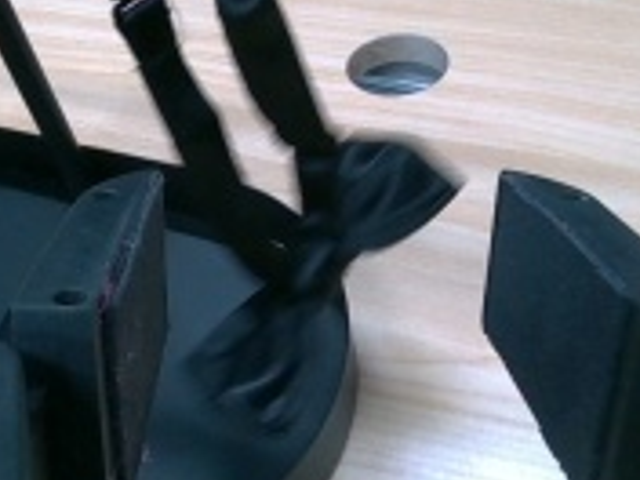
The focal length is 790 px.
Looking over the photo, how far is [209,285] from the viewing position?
309 millimetres

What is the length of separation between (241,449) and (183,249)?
9.4cm

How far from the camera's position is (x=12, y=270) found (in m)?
0.327

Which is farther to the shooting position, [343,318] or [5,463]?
[343,318]

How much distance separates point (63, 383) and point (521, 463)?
0.671ft

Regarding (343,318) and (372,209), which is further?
(343,318)

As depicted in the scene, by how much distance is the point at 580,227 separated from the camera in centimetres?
8.9

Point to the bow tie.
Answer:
(350, 209)

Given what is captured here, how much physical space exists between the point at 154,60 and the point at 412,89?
220 millimetres

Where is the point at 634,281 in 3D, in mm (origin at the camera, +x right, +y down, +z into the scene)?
(30, 4, 79)

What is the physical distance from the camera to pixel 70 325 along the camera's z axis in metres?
0.072

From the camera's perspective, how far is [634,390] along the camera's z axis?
3.07 inches

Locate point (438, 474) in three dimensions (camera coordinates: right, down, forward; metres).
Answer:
(0.036, 0.072, 0.251)

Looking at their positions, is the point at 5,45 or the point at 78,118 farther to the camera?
the point at 78,118

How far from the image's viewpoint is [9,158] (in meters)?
0.359

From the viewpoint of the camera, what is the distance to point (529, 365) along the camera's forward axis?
0.097 m

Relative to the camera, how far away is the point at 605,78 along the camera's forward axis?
1.186 ft

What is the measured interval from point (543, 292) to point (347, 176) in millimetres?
109
